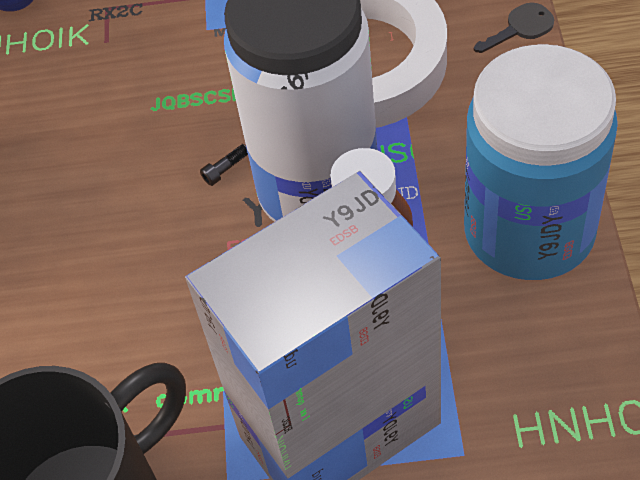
**Work out which of the mug at (80, 424) and the point at (202, 156) is closer to the camera. Answer in a sentence.**
The mug at (80, 424) is the nearer one.

**Check whether the bolt at (222, 165) lies at a greater depth than the jar at (299, 92). Write 1 for yes and 0 for no.**
1

**For my depth test, please say which of the point at (160, 389) and the point at (333, 206) is the farther object. Answer in a sentence.**
The farther one is the point at (160, 389).

**Checking: how far is the point at (484, 171) from my camera right now? In cm, please. Roughly is fine. Tell me briefly.**
Approximately 58cm.

**From the camera, how far is the point at (330, 217)? In cm, please. Roughly is fine. Tell me briefly.**
49cm, roughly.

